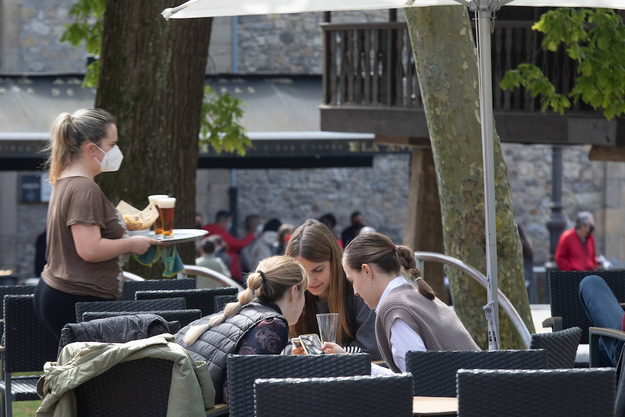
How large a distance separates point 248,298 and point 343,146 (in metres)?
31.6

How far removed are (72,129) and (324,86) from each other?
23313 millimetres

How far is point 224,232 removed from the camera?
3961cm

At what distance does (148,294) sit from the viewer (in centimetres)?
1199

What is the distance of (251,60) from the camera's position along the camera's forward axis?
156ft

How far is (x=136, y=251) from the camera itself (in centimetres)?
1135

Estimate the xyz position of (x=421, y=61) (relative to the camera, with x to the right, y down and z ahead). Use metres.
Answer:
(0.72, -0.98, 16.23)

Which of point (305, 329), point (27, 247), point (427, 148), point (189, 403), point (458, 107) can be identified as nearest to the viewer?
point (189, 403)

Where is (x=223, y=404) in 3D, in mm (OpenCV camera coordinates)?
(-331, 725, 9093)

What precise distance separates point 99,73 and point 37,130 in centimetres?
2088

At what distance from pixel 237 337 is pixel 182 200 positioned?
9092 mm

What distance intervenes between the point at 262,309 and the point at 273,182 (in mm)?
39116

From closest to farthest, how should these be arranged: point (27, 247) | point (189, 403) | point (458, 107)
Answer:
point (189, 403) → point (458, 107) → point (27, 247)

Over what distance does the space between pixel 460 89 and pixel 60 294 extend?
5.19 meters

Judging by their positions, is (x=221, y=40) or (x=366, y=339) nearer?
(x=366, y=339)

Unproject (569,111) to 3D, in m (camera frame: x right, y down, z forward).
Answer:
(3.04, -1.14, 28.99)

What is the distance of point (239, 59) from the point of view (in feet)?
156

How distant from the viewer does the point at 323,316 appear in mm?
8964

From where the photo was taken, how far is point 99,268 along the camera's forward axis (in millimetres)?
11619

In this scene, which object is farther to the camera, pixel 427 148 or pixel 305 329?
pixel 427 148

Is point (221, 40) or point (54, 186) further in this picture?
point (221, 40)

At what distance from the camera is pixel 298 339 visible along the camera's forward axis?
874 cm

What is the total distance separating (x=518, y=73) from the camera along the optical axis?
1970 cm
